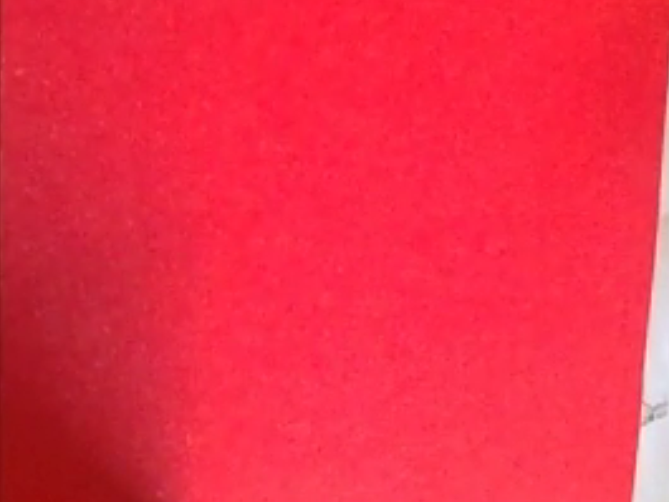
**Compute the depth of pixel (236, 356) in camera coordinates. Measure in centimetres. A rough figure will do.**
Roughly 9 centimetres

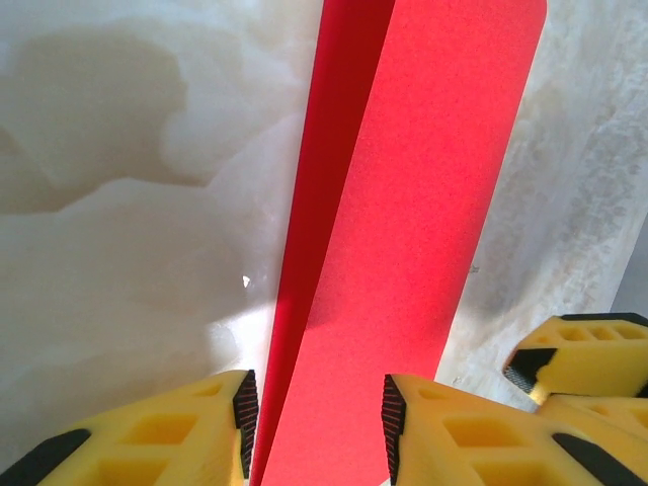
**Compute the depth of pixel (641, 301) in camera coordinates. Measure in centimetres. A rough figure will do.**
Roughly 56 centimetres

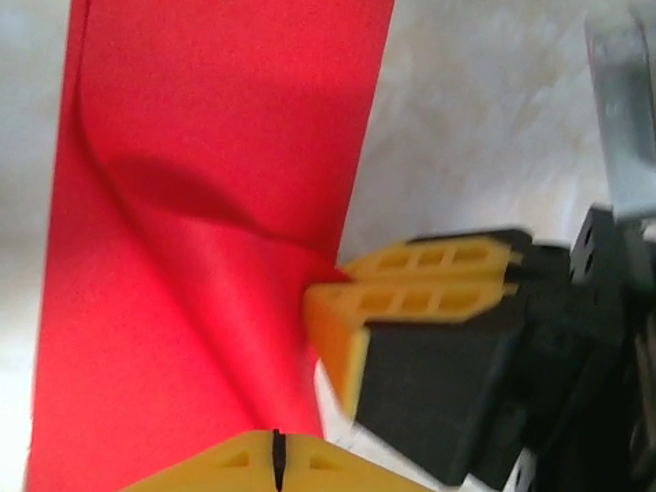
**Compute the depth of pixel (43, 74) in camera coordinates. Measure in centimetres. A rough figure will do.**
Roughly 11 centimetres

